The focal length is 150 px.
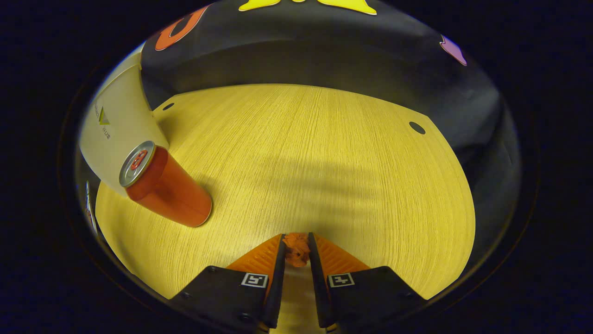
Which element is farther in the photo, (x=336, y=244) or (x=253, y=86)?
(x=253, y=86)

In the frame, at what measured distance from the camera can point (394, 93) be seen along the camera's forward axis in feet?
1.099

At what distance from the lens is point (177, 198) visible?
0.315ft

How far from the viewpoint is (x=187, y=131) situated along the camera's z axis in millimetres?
253

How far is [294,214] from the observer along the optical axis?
0.163 meters

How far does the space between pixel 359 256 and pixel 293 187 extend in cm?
12.6

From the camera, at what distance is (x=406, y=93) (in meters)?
0.317

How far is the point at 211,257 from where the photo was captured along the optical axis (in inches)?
4.76

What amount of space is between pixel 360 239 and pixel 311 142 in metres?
0.177

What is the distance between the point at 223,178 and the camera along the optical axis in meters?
0.188

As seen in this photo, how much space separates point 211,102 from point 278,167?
0.339 meters

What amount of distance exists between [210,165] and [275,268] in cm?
18.9

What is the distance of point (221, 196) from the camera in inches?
6.72

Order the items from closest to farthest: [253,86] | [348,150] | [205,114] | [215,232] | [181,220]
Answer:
[181,220]
[215,232]
[348,150]
[205,114]
[253,86]

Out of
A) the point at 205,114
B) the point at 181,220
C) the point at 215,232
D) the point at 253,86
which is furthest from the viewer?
the point at 253,86

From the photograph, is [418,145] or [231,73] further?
[231,73]

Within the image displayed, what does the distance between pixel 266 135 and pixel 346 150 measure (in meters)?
0.137

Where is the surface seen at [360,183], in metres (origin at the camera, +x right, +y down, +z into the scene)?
(0.085, 0.020, 0.191)

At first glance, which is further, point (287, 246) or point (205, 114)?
point (205, 114)

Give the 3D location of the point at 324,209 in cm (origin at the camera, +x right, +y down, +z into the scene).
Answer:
(3.1, 5.1, 16.8)

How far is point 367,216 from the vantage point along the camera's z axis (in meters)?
0.161

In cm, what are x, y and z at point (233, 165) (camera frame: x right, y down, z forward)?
(-9.4, -0.9, 20.1)

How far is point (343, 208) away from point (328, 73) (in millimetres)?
407
